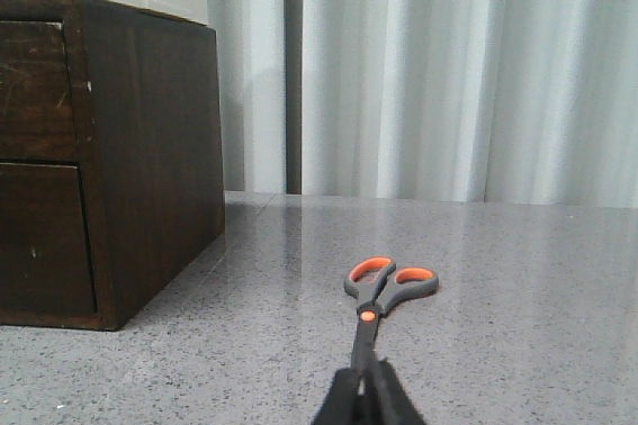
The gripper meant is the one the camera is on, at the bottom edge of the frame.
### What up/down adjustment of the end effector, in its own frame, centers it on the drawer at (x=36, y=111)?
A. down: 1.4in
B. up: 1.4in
B

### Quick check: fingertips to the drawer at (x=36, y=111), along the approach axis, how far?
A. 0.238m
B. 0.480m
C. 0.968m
A

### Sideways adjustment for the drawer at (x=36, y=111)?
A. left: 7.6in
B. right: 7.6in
A

